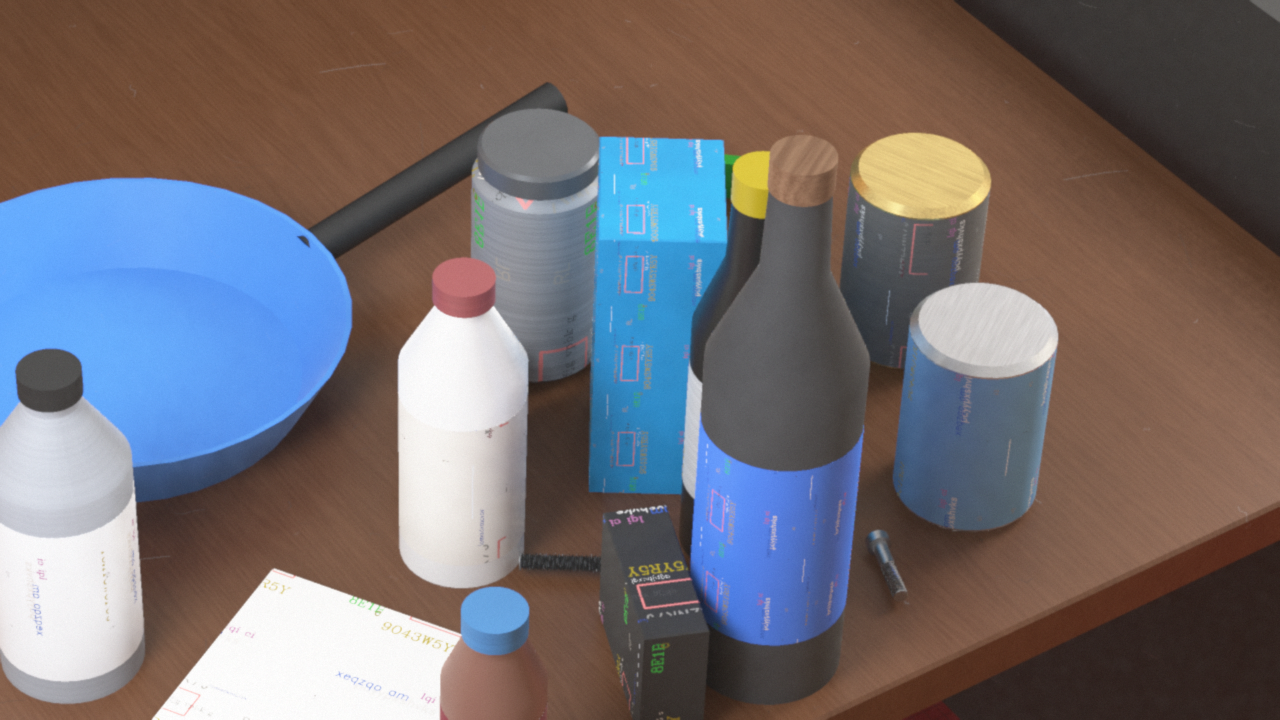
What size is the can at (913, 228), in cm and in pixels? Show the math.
Real size ≈ 12.7 cm
Edge pixels: (896, 369), (926, 134)
Apparent size = √((926 − 896)² + (369 − 134)²) = 237 px
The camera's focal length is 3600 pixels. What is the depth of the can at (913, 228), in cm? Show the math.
Depth = focal length × real size / apparent size = 3600 × 12.7 / 237 = 192.9 cm
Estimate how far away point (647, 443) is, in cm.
182.7
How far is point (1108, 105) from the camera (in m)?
2.187
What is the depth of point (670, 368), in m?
1.795
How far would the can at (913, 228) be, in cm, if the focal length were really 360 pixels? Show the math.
Depth = focal length × real size / apparent size = 360 × 12.7 / 237 = 19.3 cm
